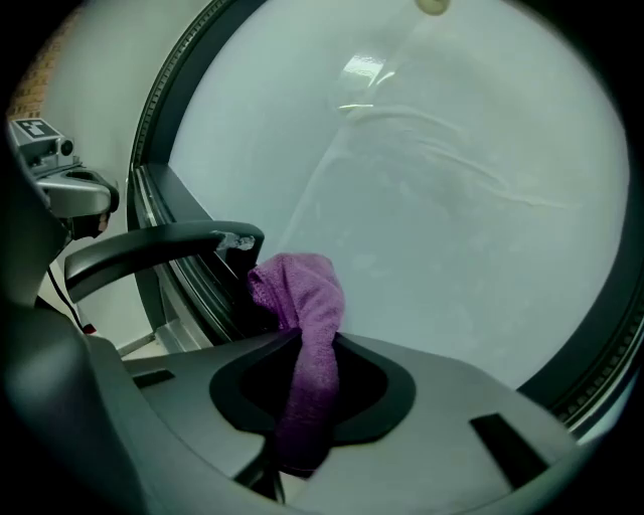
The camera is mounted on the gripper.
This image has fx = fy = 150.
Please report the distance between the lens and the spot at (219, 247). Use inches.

3.5

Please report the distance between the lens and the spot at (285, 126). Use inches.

4.8

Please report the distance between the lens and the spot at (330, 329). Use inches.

3.9

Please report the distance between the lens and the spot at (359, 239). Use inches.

4.8

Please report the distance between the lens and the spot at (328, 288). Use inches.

4.5

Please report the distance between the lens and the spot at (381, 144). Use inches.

3.8

